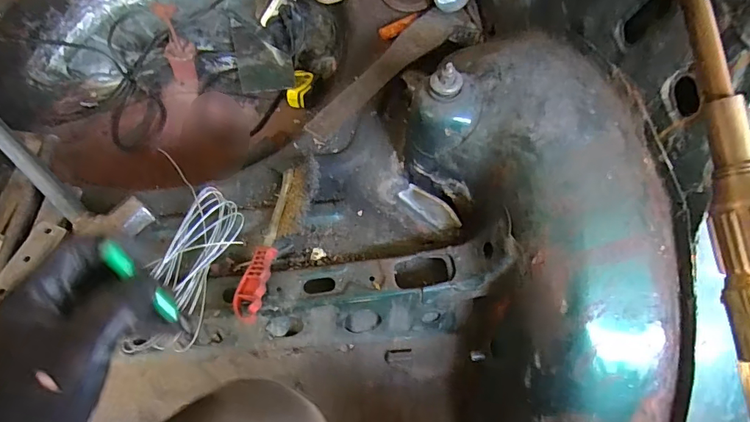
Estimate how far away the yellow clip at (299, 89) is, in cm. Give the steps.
Edges: (306, 71), (291, 107)
True size across the view ≈ 7.3 cm
Apparent size = sqrt((306 - 291)^2 + (107 - 71)^2) = 39 px
Focal length ≈ 450 px
Distance from the camera = focal length * true size / apparent size = 450 * 7.3 / 39 = 84.2 cm
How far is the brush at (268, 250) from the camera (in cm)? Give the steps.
Edges: (308, 158), (242, 320)
True size across the view ≈ 21.7 cm
Apparent size = sqrt((308 - 242)^2 + (320 - 158)^2) = 175 px
Distance from the camera = focal length * true size / apparent size = 450 * 21.7 / 175 = 55.8 cm
